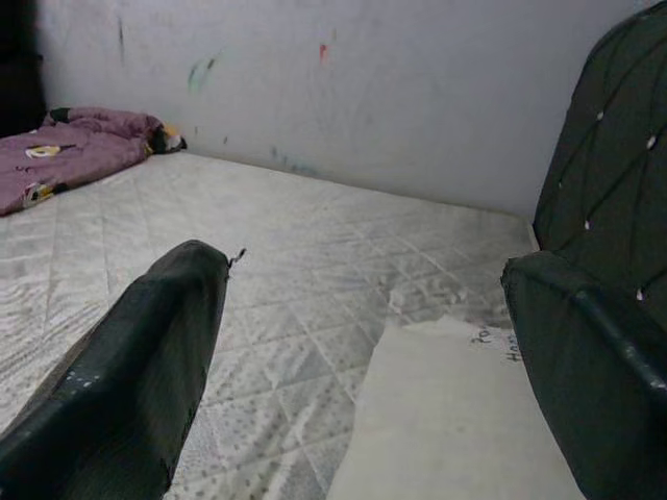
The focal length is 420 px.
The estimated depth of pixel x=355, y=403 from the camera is 58.3 cm.
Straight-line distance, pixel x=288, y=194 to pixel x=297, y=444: 81.6 cm.
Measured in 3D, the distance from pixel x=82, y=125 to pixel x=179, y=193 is 62.6 cm.
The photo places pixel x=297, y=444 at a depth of 51.9 cm.
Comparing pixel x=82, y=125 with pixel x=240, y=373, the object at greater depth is pixel x=82, y=125.
